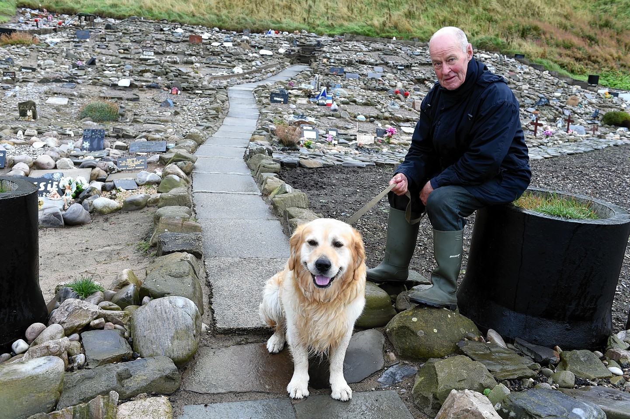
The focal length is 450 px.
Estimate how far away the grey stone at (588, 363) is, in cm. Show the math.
Endpoints: (557, 365), (612, 375)
Real size ≈ 35.1 cm
Apparent size = √((612 - 557)² + (375 - 365)²) = 56 px
Distance from the camera = focal length × real size / apparent size = 450 × 35.1 / 56 = 282.1 cm
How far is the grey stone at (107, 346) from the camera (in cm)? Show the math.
Endpoints: (85, 354), (129, 345)
Real size ≈ 27.8 cm
Apparent size = √((129 - 85)² + (354 - 345)²) = 45 px
Distance from the camera = focal length × real size / apparent size = 450 × 27.8 / 45 = 278.0 cm
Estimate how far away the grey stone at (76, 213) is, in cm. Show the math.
Endpoints: (62, 215), (90, 215)
Real size ≈ 35.6 cm
Apparent size = 90 - 62 = 28 px
Distance from the camera = focal length × real size / apparent size = 450 × 35.6 / 28 = 572.1 cm
